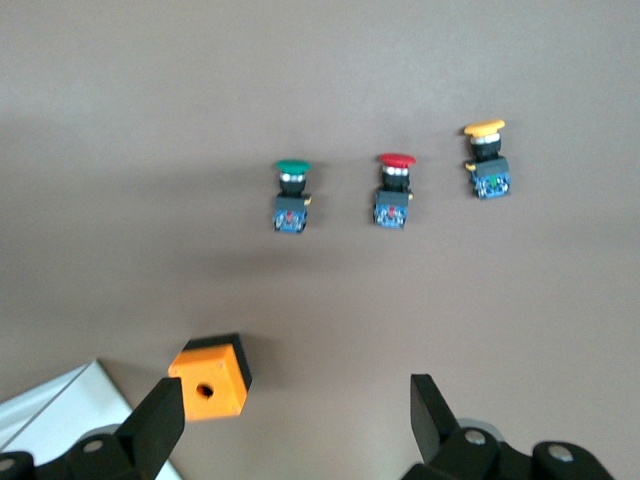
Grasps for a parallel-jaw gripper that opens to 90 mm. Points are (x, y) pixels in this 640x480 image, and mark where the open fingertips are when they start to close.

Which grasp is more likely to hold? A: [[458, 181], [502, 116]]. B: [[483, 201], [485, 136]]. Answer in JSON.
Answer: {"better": "A", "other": "finger_hits_object"}

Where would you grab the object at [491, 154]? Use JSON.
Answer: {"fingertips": [[454, 166], [510, 152]]}

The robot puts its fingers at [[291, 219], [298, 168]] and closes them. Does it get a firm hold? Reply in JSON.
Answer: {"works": false, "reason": "too_narrow"}

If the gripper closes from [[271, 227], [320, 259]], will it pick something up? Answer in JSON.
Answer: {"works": false, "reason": "slips"}

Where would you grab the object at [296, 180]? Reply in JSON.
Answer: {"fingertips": [[269, 192], [320, 197]]}

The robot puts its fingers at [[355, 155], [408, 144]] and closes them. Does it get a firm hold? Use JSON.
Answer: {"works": false, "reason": "slips"}

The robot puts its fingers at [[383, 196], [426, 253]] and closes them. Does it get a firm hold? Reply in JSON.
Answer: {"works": false, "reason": "finger_hits_object"}

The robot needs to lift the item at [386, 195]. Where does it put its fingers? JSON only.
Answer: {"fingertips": [[367, 187], [420, 192]]}

